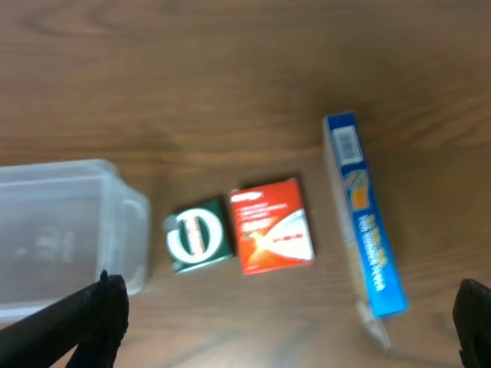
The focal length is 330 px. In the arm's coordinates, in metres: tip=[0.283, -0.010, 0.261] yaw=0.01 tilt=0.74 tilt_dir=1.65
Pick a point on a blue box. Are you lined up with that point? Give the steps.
Blue box: at (361, 224)
Spot straight below the gripper: (306, 292)
Offset right in the picture ≈ 0.047 m
Offset up in the picture ≈ 0.055 m
Picture right, in the arm's axes = (cos(yaw), sin(yaw)) = (cos(0.01), sin(0.01)) = (1.000, 0.010)
Picture up, in the arm's axes = (-sin(yaw), cos(yaw)) = (-0.010, 1.000)
Move = offset right * picture right + offset up * picture up = 0.047 * (1.000, 0.010) + 0.055 * (-0.010, 1.000) = (0.046, 0.055) m
Goal = tip + move = (0.283, -0.010) + (0.046, 0.055) = (0.329, 0.045) m
Length of the move = sqrt(0.046^2 + 0.055^2) = 0.072 m
Lined up (within 0.02 m)? 0.072 >= 0.02, so no
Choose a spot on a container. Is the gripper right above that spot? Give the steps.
Container: at (57, 216)
Spot straight below the gripper: (306, 292)
Offset right in the picture ≈ -0.290 m
Offset up in the picture ≈ 0.083 m
Picture right, in the arm's axes = (cos(yaw), sin(yaw)) = (cos(0.01), sin(0.01)) = (1.000, 0.010)
Picture up, in the arm's axes = (-sin(yaw), cos(yaw)) = (-0.010, 1.000)
Move = offset right * picture right + offset up * picture up = -0.290 * (1.000, 0.010) + 0.083 * (-0.010, 1.000) = (-0.291, 0.080) m
Goal = tip + move = (0.283, -0.010) + (-0.291, 0.080) = (-0.008, 0.070) m
Length of the move = sqrt((-0.291)^2 + 0.080^2) = 0.302 m
Lined up (within 0.02 m)? 0.302 >= 0.02, so no
